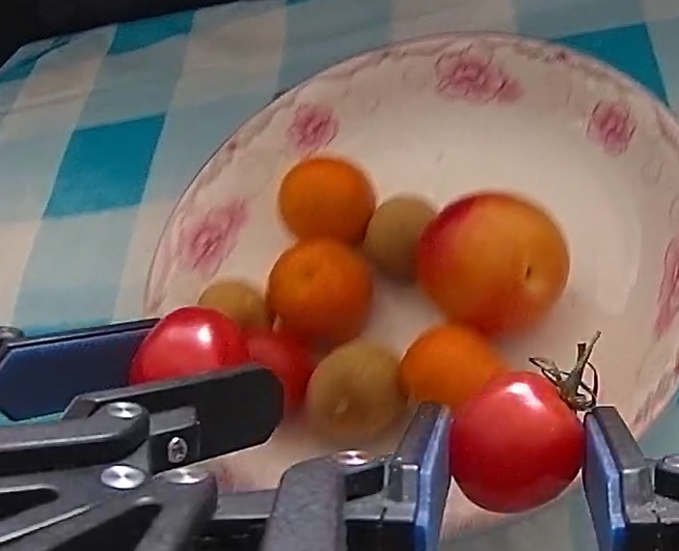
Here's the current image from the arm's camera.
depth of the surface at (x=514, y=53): 262 millimeters
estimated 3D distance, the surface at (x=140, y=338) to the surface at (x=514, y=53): 162 millimeters
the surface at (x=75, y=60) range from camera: 413 millimeters
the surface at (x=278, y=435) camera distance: 231 millimeters
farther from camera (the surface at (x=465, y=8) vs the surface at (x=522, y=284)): the surface at (x=465, y=8)
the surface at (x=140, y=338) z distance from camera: 195 millimeters
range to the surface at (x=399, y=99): 284 millimeters
